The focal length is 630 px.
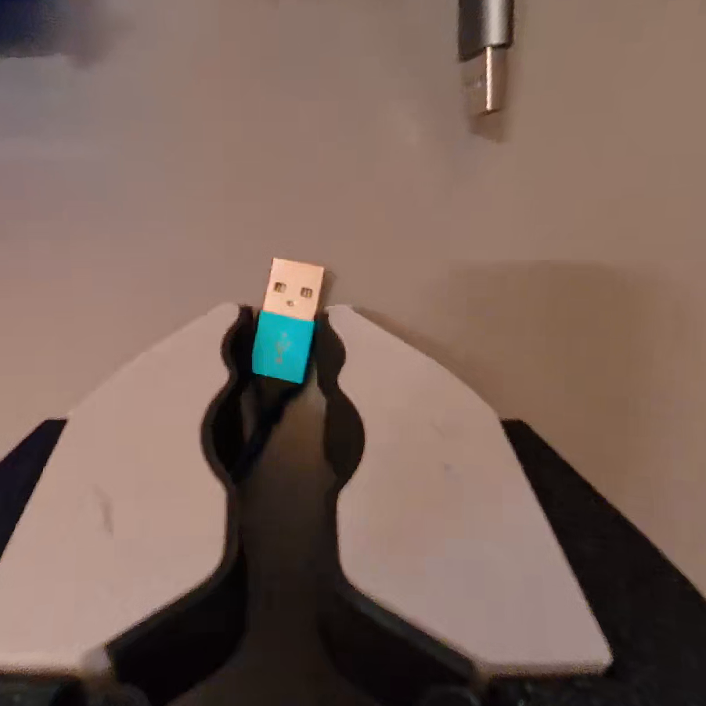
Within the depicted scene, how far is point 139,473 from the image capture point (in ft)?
0.27

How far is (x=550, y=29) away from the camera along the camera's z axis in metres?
0.17

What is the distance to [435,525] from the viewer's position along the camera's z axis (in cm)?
7.8

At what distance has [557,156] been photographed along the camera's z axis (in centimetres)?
16.1

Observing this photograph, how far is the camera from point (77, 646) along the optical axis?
60 millimetres

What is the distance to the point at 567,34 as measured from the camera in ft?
0.55

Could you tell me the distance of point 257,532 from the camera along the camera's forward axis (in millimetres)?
135

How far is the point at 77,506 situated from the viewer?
0.08m

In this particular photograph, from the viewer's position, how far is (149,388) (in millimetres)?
97
